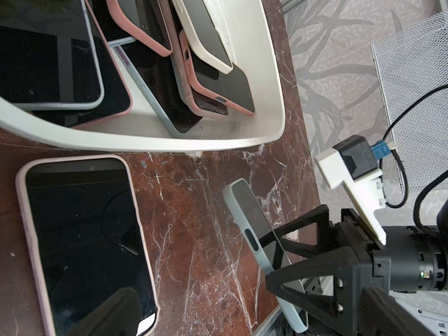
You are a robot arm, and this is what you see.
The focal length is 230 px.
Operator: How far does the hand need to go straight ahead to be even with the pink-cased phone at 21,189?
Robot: 6.9 centimetres.
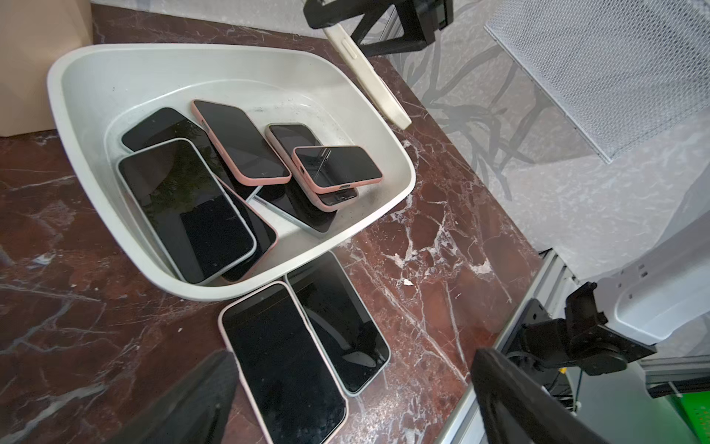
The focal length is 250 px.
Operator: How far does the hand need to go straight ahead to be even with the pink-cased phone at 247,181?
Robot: 21.0 centimetres.
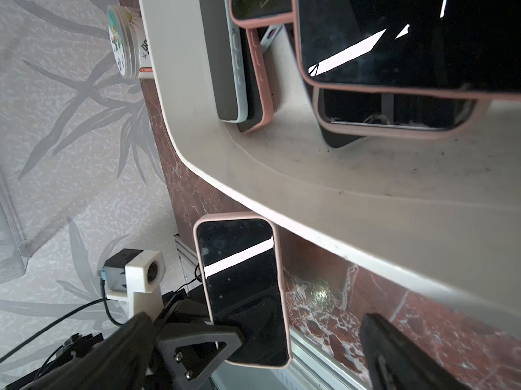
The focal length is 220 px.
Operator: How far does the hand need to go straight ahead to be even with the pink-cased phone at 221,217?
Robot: 9.8 centimetres.
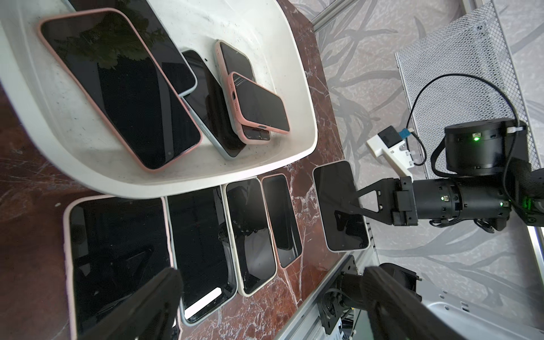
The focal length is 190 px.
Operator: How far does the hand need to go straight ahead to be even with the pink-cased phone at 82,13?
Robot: 15.5 centimetres.
